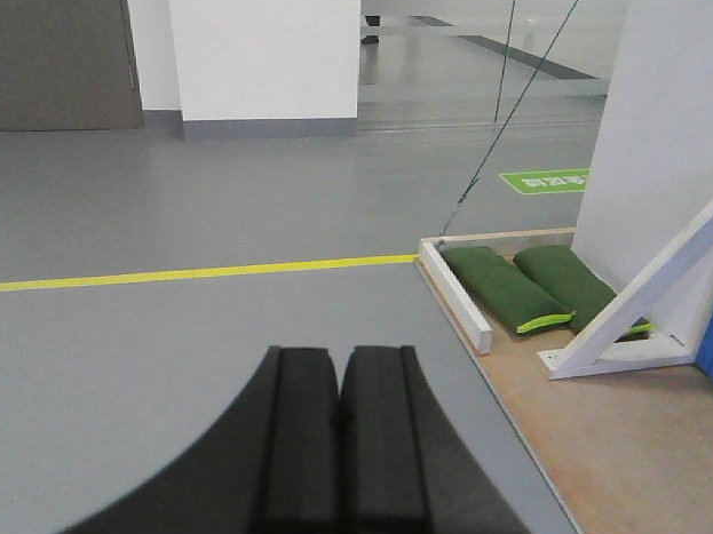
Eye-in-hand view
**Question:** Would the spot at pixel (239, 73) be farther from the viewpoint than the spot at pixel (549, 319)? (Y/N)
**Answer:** Y

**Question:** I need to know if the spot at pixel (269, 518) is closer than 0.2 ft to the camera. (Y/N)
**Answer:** N

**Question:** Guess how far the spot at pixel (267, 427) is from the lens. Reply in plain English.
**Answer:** The distance from the camera to the spot at pixel (267, 427) is 0.4 ft.

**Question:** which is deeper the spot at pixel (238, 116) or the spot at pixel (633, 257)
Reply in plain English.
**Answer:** In terms of distance to the camera, between the spot at pixel (238, 116) and the spot at pixel (633, 257) the larger belongs to the spot at pixel (238, 116).

